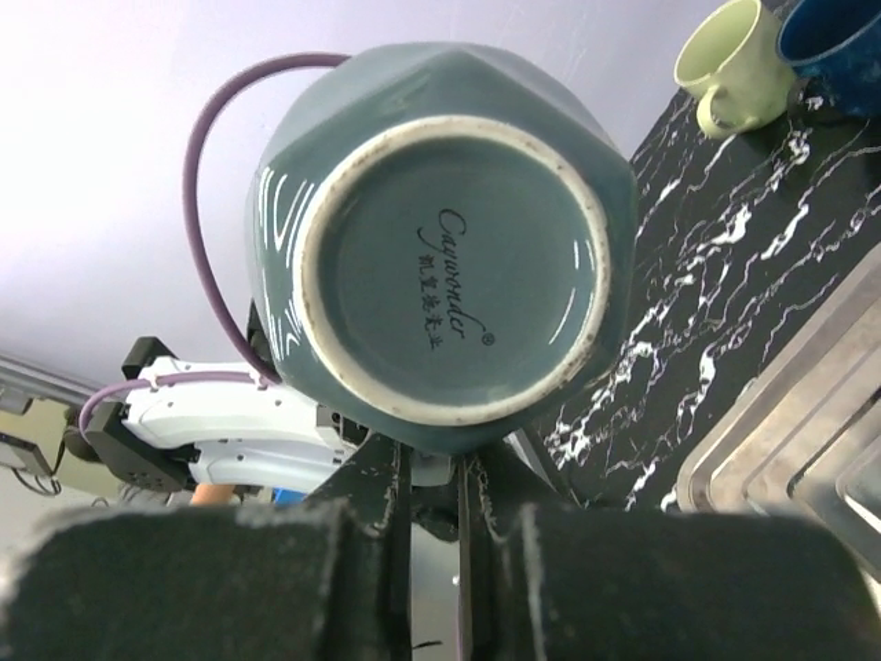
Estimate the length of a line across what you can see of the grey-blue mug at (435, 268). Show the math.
Actual span ≈ 6.5 cm
Edges: (414, 445), (463, 45)
Span in the image = √((463 − 414)² + (445 − 45)²) = 403 px
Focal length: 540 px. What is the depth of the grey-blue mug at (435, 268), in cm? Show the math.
Depth = focal length × actual span / span in the image = 540 × 6.5 / 403 = 8.7 cm
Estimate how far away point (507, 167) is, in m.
0.078
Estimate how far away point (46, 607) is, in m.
0.030
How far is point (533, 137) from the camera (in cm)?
7.7
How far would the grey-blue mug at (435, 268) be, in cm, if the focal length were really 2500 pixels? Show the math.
Depth = focal length × actual span / span in the image = 2500 × 6.5 / 403 = 40.3 cm
